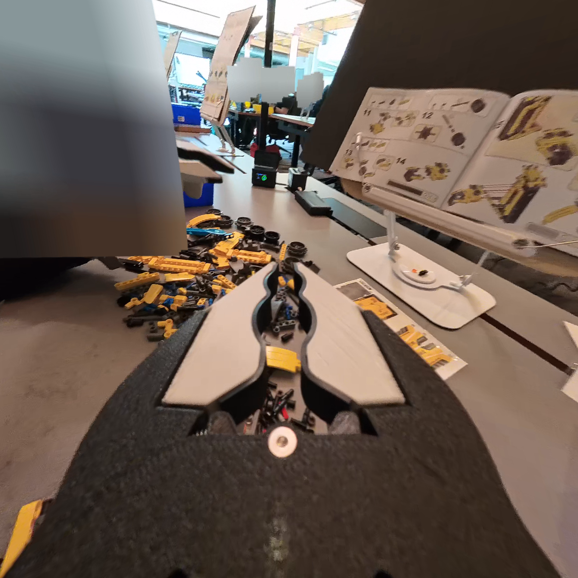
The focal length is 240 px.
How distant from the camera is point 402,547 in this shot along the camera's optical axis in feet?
0.13

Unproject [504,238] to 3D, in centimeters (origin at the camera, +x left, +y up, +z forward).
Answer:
(-23.1, 5.4, 26.0)

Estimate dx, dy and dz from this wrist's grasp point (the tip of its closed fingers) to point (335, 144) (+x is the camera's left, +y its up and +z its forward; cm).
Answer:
(-7.8, 22.6, 24.9)

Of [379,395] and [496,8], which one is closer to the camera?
[379,395]

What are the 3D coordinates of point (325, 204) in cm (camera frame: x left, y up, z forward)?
(-9.5, 21.8, 62.9)

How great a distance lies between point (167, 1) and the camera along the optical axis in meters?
4.52

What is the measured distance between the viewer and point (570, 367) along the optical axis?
31.5cm

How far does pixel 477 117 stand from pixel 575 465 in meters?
0.36

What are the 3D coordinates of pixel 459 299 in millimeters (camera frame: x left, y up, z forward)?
(-283, -17, 402)

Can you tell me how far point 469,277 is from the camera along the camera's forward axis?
384mm

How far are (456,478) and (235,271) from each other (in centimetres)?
35.4

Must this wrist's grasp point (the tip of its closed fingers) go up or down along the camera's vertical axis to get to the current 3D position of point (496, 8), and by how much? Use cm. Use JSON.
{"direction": "up", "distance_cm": 29.9}

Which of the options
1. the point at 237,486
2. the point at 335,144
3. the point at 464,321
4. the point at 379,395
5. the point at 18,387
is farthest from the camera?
the point at 335,144

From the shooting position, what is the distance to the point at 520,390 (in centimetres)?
27.8

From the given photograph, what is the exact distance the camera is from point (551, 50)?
242 mm

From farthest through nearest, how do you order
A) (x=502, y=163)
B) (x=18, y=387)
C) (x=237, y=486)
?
(x=502, y=163) > (x=18, y=387) > (x=237, y=486)

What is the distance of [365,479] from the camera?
47 millimetres

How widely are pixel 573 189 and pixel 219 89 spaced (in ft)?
4.56

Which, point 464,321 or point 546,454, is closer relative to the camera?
point 546,454

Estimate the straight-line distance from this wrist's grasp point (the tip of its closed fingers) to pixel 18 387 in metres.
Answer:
0.27

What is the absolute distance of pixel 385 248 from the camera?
51.7cm

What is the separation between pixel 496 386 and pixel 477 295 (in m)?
0.19

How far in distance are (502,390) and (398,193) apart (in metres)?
0.27

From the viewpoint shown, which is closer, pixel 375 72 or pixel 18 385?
pixel 18 385

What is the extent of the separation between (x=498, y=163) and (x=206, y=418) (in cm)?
36.0

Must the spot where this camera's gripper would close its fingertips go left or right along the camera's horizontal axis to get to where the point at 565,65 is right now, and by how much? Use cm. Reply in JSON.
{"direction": "right", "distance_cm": 26.8}

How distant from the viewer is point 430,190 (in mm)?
304
